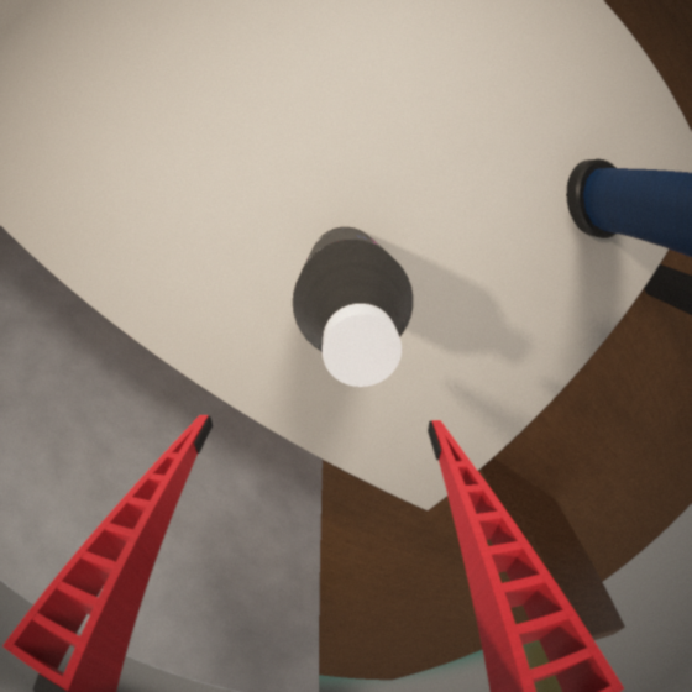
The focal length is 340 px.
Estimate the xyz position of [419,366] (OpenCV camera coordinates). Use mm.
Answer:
(80, 22, 360)

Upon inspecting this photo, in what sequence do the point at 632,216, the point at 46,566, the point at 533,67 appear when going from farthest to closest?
the point at 46,566 > the point at 533,67 > the point at 632,216

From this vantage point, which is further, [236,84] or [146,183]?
[146,183]

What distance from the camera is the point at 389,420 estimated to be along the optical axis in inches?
15.28

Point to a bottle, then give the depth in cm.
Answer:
(356, 328), 12.3 cm

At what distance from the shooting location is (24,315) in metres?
0.51

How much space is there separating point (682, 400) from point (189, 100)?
8.417ft

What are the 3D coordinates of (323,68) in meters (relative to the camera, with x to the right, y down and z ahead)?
(-0.021, -0.253, 0.235)

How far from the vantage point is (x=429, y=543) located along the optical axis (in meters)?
1.60

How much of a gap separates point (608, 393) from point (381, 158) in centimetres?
160.7

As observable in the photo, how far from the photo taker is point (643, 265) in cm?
31.5

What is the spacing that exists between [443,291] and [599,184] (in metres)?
0.20

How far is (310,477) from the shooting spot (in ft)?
2.69

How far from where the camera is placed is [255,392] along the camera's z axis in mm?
367

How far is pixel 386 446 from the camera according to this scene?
404 millimetres

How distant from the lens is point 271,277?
316mm

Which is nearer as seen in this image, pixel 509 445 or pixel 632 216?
pixel 632 216

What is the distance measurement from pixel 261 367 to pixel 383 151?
25.0cm
